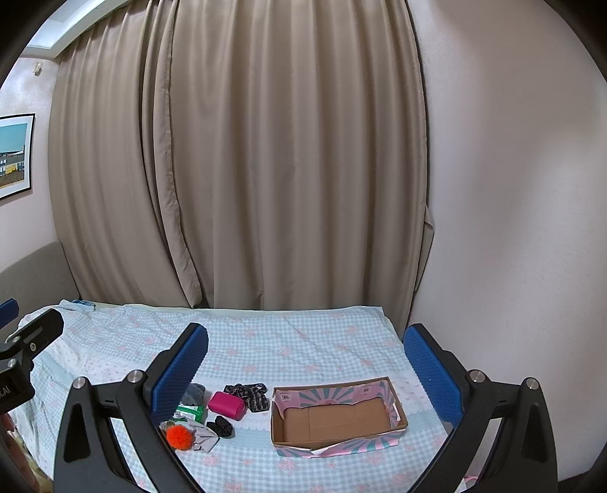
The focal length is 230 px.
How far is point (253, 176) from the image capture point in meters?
0.828

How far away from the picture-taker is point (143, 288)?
0.943 m

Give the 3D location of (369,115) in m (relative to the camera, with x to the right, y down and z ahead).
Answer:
(0.245, -0.519, 0.726)

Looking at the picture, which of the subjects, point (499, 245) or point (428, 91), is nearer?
point (499, 245)

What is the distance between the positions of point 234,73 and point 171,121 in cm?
29.9

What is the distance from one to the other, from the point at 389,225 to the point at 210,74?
0.941 meters

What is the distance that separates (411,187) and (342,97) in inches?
17.28

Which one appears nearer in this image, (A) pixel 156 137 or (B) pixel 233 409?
(B) pixel 233 409

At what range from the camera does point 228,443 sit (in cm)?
43.2

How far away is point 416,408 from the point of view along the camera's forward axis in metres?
0.504

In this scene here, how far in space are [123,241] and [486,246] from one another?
4.565ft

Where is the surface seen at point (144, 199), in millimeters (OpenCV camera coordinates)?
(-635, -226, 756)

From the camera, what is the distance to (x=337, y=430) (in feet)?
1.544

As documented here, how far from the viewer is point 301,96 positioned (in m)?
0.678

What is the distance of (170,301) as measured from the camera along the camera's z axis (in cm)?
97.9

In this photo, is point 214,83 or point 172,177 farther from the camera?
point 172,177

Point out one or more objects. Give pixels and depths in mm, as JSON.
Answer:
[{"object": "open cardboard box", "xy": [334, 415], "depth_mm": 515}]

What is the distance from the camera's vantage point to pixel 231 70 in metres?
0.607
